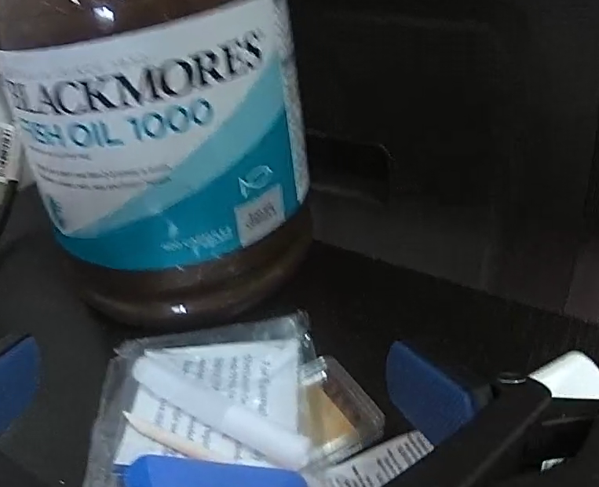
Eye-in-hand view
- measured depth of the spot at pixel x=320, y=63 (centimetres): 23.8
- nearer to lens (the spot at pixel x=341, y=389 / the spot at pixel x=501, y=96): spot at pixel x=341, y=389
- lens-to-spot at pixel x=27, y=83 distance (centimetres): 15.1
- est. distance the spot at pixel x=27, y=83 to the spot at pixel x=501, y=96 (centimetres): 16.4
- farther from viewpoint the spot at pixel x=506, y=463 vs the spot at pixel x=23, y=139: spot at pixel x=23, y=139
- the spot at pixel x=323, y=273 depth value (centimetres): 22.2
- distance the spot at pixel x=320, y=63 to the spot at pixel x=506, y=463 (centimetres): 19.5
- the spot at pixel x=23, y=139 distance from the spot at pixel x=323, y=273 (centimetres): 11.8
